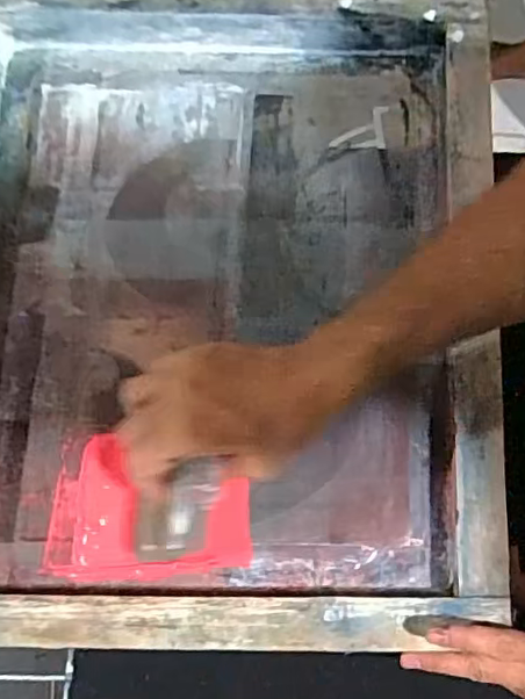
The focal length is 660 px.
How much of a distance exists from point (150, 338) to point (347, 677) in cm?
32.1

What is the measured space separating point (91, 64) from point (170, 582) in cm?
48.4

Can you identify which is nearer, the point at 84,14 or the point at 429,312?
the point at 429,312

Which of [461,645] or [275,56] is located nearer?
[461,645]

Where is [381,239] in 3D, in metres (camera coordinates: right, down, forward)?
(0.108, -0.086, 0.581)

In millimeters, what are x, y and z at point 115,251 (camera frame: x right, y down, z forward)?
(-113, -71, 610)

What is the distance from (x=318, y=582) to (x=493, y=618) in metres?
0.13

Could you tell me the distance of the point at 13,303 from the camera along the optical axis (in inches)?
23.79

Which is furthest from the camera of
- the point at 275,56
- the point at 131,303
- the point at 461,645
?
the point at 275,56

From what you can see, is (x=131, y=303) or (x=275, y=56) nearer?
(x=131, y=303)

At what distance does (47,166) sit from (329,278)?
0.890ft

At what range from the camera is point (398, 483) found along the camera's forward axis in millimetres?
485

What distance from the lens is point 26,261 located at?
616 millimetres

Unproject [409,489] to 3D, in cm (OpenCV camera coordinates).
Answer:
(11.5, 11.0, 48.3)

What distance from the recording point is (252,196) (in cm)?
61.8

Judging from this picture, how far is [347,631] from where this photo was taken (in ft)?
1.36

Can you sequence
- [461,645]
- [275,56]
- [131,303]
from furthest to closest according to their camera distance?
[275,56] > [131,303] > [461,645]

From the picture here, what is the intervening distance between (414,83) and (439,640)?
0.50 metres

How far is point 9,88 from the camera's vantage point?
70.2cm

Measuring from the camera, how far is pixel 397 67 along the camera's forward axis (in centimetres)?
65.6

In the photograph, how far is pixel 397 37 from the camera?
2.138 ft

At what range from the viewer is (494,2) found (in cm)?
167.7

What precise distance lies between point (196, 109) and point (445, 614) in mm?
495
